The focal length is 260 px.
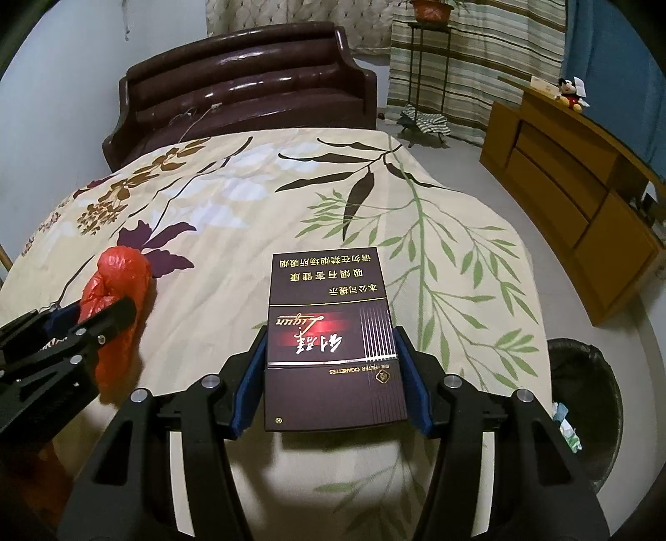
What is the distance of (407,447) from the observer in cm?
9.7

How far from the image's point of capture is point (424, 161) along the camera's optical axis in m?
1.529

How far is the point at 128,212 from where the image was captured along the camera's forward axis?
233 millimetres

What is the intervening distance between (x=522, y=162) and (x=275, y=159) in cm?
146.7

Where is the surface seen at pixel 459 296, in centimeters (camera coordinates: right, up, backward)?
(8.1, -1.8, -15.0)

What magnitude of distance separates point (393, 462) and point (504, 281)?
13.8cm

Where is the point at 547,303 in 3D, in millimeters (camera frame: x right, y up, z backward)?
(898, -144, -793)

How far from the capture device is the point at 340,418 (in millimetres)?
83

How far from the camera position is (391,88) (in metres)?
1.794

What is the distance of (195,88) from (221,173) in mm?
1946

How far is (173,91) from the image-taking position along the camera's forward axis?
1.338 m

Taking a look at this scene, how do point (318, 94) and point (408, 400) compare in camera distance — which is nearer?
point (408, 400)

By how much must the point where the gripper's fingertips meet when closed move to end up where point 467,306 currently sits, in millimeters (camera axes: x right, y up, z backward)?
(83, 13, -15)

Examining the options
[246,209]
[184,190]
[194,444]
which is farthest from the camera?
[184,190]

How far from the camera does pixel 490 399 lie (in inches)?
2.61

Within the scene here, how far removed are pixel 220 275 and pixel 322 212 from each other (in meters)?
0.095

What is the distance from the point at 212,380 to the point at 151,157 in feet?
1.750

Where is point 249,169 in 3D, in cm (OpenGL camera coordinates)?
(-10.5, 12.3, -29.1)

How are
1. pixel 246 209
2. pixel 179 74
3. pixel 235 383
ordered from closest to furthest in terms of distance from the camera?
pixel 235 383 → pixel 246 209 → pixel 179 74

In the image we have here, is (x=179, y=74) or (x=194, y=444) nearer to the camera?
(x=194, y=444)

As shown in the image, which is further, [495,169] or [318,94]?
[318,94]

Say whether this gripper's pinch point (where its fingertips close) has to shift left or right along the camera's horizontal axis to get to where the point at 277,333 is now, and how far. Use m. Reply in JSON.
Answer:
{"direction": "left", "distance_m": 0.025}

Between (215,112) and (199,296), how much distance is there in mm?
1819

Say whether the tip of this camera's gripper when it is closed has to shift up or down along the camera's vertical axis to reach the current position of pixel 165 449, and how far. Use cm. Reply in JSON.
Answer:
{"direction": "down", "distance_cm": 2.0}

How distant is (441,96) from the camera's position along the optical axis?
1.513 m

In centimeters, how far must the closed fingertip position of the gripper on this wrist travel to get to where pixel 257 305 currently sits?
5.6

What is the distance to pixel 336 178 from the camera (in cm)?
26.3
